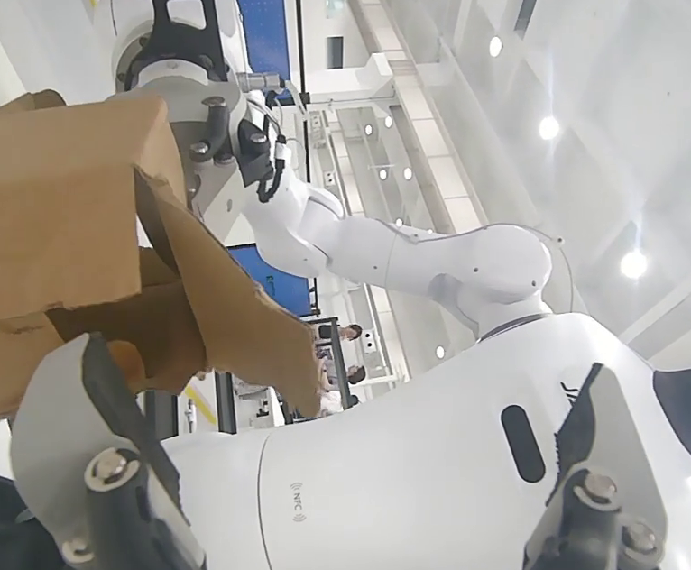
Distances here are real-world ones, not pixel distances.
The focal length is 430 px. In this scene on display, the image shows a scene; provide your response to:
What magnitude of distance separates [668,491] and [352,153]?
22.100ft

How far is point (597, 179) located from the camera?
4147 millimetres

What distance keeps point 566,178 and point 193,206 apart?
5008mm

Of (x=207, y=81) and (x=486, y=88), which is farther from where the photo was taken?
(x=486, y=88)

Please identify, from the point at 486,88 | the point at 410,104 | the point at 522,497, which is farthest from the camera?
the point at 410,104

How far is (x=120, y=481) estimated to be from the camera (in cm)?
7.3

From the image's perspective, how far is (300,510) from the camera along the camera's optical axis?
40.2 centimetres

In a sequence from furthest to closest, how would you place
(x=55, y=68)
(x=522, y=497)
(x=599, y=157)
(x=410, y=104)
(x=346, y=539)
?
1. (x=410, y=104)
2. (x=599, y=157)
3. (x=55, y=68)
4. (x=346, y=539)
5. (x=522, y=497)

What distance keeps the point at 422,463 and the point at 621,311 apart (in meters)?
4.556

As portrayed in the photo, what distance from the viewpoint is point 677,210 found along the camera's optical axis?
11.472 feet

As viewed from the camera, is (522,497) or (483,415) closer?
(522,497)

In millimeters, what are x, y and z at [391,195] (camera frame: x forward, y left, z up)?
(6486, -665, 1290)

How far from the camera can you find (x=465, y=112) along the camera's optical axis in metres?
5.636

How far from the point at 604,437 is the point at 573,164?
499.3 centimetres

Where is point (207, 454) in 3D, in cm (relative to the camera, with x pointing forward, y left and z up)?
(46.7, 15.6, -18.8)

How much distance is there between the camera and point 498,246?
54.0 centimetres

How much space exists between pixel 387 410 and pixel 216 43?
0.349 m

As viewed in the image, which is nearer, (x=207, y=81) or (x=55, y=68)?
(x=207, y=81)

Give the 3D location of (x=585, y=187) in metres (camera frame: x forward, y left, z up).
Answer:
(4.306, -2.375, 0.974)

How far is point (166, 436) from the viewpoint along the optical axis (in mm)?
2299

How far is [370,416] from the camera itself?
1.496 feet

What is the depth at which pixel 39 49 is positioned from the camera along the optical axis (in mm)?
1873

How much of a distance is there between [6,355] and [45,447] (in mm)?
81
